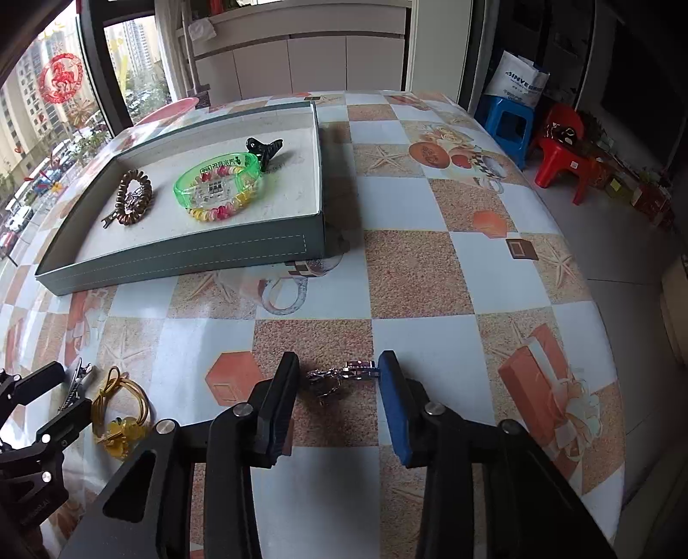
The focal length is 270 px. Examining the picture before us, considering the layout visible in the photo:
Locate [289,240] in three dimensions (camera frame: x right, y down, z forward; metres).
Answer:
(-0.027, -0.029, 0.143)

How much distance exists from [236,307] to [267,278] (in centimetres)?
2.5

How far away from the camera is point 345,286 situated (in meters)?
0.151

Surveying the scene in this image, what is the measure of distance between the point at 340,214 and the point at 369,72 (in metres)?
1.344

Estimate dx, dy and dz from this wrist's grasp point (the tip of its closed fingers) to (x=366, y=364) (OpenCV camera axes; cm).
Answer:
(1.3, -0.2, -0.5)

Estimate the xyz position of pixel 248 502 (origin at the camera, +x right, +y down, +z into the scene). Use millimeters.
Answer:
(-21, 50, 46)

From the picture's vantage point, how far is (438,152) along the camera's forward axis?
9.02 inches

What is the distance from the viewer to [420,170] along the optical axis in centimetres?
21.2

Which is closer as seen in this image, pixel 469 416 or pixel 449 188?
pixel 469 416

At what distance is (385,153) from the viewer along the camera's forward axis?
22.9cm

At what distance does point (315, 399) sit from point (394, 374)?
4.2 centimetres

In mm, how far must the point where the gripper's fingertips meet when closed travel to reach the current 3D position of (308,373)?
16

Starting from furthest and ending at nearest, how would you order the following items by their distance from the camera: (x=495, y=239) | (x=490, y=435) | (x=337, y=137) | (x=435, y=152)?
(x=337, y=137)
(x=435, y=152)
(x=495, y=239)
(x=490, y=435)

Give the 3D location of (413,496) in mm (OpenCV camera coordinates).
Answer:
(35, 93, 91)

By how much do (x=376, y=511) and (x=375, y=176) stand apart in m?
0.232

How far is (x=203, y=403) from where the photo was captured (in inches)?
4.56

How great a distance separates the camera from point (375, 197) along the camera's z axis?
19.3 centimetres

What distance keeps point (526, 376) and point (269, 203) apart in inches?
8.19

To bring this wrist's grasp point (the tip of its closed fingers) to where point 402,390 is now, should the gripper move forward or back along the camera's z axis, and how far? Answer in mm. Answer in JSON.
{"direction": "back", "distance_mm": 39}

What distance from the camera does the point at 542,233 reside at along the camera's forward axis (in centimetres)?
16.7

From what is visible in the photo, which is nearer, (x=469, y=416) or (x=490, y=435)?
(x=490, y=435)

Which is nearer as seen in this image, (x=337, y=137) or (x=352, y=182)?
(x=352, y=182)

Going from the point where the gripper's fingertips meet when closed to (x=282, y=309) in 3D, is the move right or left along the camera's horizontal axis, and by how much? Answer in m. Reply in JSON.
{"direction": "left", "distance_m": 0.031}

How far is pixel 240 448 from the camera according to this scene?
0.061m

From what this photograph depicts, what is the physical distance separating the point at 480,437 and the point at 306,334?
3.81 inches

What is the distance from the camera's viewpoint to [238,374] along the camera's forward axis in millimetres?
125

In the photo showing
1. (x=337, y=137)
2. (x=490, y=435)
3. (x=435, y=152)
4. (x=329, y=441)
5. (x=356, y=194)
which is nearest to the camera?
(x=490, y=435)
